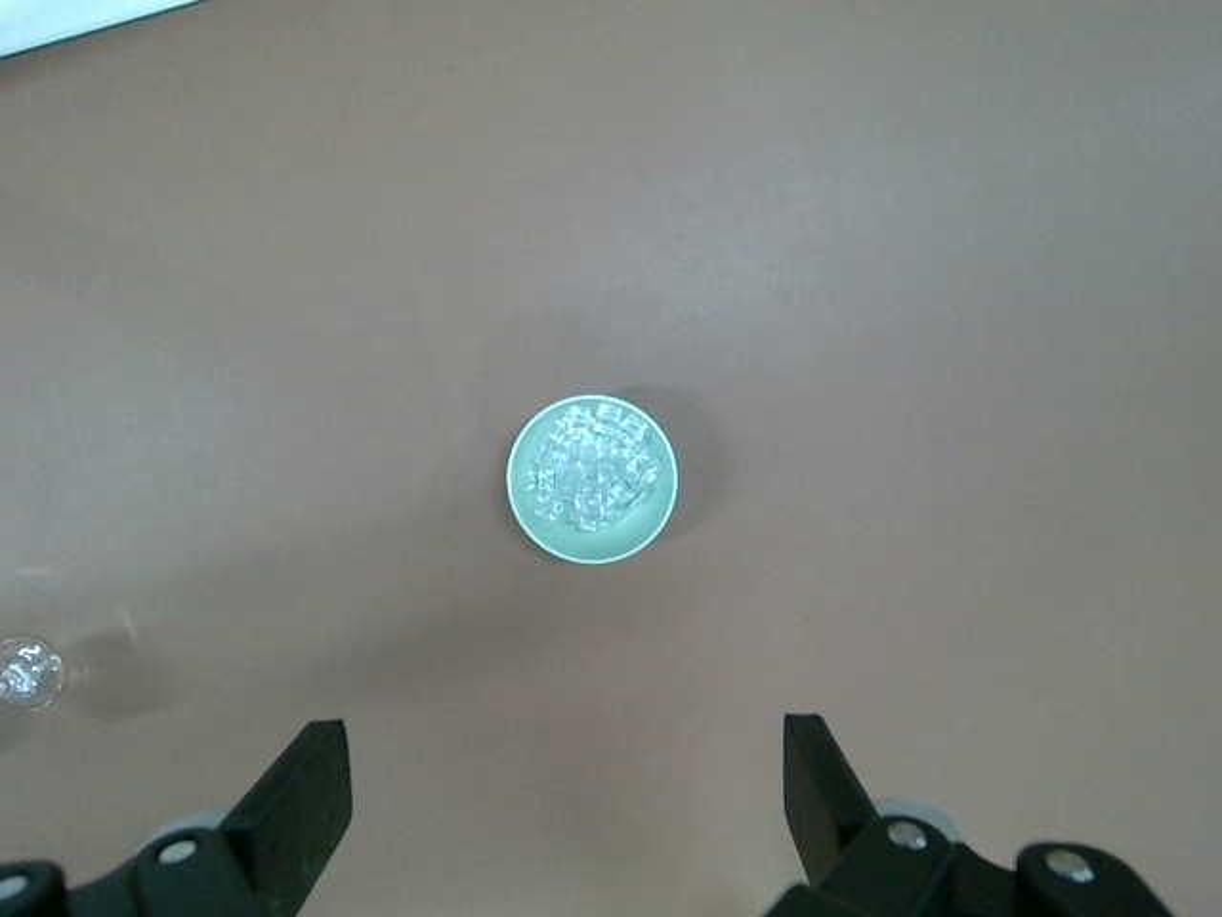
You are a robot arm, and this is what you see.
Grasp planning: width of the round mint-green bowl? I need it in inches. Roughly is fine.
5
